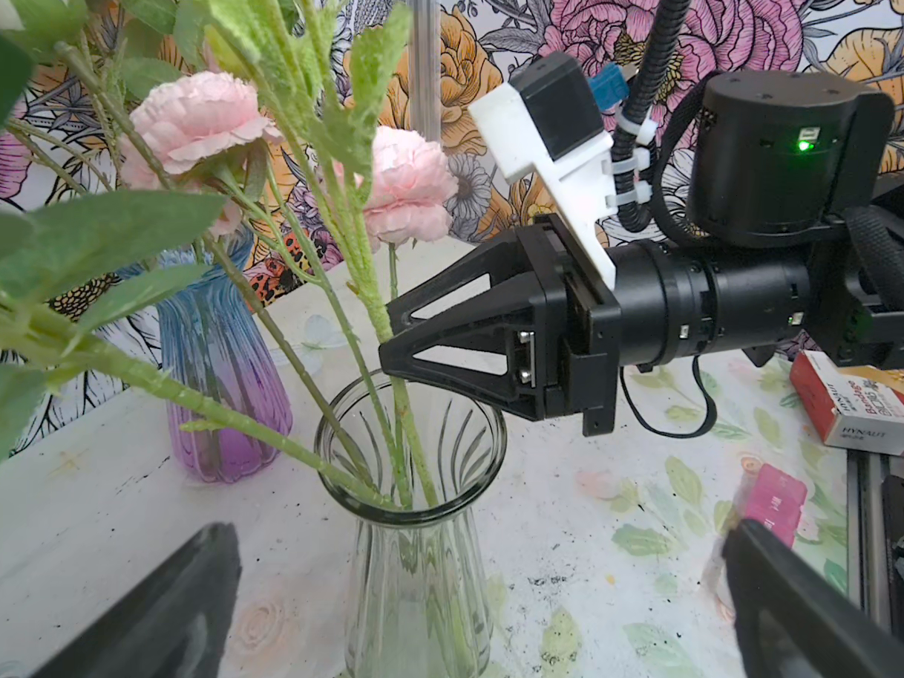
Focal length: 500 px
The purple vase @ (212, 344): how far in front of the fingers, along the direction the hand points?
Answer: 28.8 cm
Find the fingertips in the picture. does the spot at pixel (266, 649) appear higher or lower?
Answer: lower
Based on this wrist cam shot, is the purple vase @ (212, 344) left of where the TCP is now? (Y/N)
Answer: Y
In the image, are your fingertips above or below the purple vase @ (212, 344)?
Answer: below
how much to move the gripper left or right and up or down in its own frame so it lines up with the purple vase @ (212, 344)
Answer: left 22.2 cm, down 15.3 cm
